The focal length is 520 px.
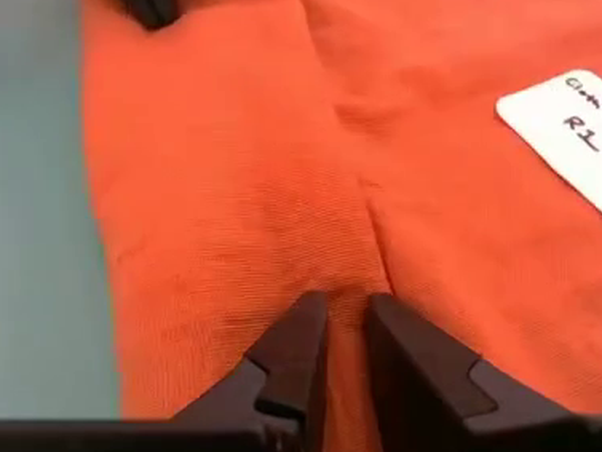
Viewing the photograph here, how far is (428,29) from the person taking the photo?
187 mm

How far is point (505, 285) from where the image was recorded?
12.9 centimetres

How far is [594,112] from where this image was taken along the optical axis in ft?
0.53

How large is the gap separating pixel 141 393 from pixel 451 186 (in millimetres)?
97

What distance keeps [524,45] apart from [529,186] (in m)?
0.06

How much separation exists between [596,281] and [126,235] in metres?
0.12

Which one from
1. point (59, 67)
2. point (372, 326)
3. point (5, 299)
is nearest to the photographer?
point (372, 326)

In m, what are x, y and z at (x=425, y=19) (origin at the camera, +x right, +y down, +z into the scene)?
(0.046, -0.076, 0.191)

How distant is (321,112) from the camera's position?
0.496ft

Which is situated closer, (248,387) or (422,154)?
(248,387)

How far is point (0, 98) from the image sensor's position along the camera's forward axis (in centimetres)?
17.9

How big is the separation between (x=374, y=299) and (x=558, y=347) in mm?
51

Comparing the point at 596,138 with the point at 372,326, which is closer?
the point at 372,326

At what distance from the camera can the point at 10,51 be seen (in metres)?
0.20

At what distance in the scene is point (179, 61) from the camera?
0.17m

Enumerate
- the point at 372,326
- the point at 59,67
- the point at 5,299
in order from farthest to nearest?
1. the point at 59,67
2. the point at 5,299
3. the point at 372,326

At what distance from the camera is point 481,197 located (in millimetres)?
145

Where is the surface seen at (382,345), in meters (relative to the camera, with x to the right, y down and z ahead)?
(0.014, 0.021, 0.089)

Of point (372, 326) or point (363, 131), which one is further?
point (363, 131)

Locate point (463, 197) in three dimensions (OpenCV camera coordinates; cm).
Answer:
(4.5, -0.8, 14.4)

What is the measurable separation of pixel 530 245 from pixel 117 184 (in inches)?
4.45

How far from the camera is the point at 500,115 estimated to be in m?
0.16

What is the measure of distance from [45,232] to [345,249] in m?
0.09
